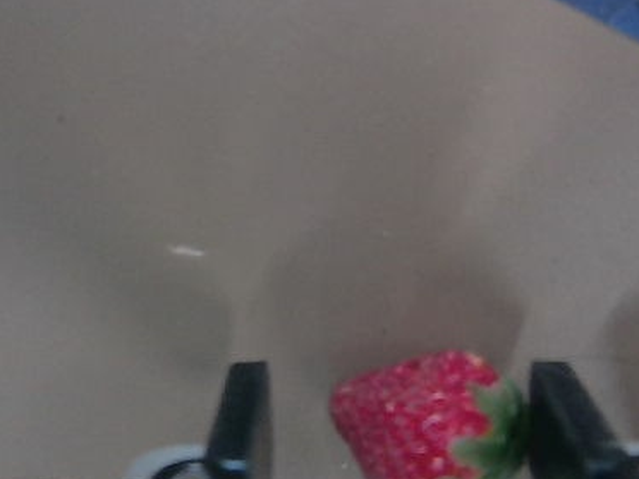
Of the surface at x=201, y=201 and the surface at x=205, y=454, nearest the camera position is the surface at x=205, y=454.
Of the surface at x=456, y=315 and the surface at x=450, y=467, nearest the camera position is the surface at x=450, y=467.
The surface at x=6, y=110 sits fourteen centimetres from the camera.
By my estimate, the surface at x=237, y=258 is fifteen centimetres from the camera.
The distance between the lens and the surface at x=352, y=175 is fourteen centimetres.
The actual distance between the surface at x=237, y=258 and the surface at x=456, y=315 is close to four centimetres.
